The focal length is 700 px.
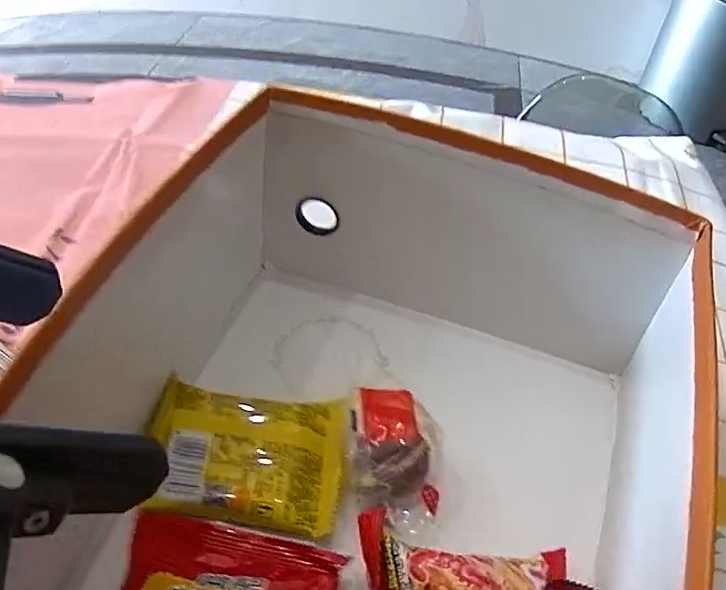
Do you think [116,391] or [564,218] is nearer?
[116,391]

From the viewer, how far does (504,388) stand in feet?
1.122

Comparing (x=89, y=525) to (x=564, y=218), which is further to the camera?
(x=564, y=218)

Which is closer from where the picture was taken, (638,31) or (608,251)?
(608,251)

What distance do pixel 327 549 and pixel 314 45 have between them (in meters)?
1.439

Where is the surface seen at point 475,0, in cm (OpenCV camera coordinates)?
(23.3, -70.2, 154.5)

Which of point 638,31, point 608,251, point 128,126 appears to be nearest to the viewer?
point 608,251

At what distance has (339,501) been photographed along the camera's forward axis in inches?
11.01

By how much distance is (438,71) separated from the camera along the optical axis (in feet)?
4.937

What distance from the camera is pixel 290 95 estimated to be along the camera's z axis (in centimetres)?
30.8

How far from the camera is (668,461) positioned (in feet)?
0.756

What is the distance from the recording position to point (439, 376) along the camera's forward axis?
34.4 cm

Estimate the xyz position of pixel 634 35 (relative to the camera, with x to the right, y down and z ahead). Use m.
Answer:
(0.609, -0.648, 1.519)

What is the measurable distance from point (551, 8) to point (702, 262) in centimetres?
144.4

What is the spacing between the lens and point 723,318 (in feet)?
1.334

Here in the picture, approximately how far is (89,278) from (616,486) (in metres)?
0.233

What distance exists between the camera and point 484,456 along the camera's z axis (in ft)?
1.027

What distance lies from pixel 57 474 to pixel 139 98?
1.521 ft

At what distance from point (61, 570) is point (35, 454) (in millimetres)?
149

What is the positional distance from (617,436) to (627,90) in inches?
57.04

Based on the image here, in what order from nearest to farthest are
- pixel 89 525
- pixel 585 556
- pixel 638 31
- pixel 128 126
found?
pixel 89 525
pixel 585 556
pixel 128 126
pixel 638 31

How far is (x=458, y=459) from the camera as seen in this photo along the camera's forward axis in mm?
311

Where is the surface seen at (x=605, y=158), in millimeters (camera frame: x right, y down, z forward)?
(183, -111, 522)
